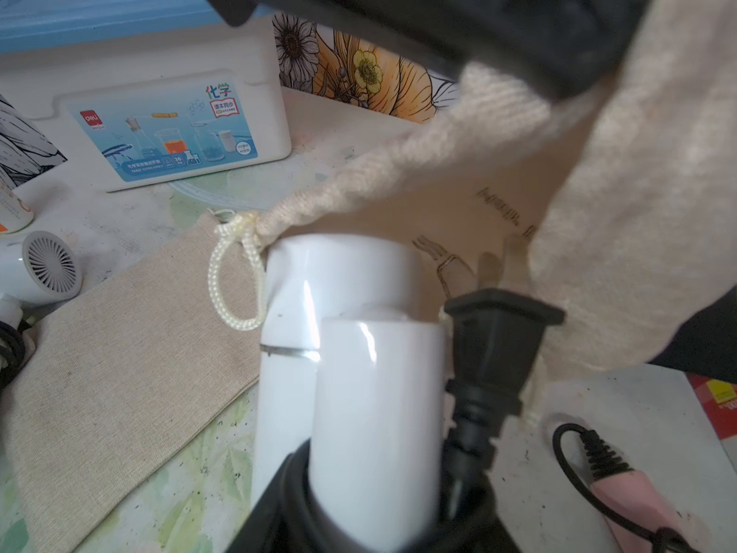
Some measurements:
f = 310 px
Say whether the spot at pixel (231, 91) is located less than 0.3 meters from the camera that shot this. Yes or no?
no

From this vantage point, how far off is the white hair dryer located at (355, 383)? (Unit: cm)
6.7 centimeters

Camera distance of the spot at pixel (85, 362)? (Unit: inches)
10.8 inches

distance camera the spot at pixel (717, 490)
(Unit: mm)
205 millimeters

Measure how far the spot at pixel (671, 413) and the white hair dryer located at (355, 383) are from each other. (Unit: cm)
30.1 centimeters

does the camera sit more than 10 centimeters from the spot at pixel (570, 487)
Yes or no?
yes

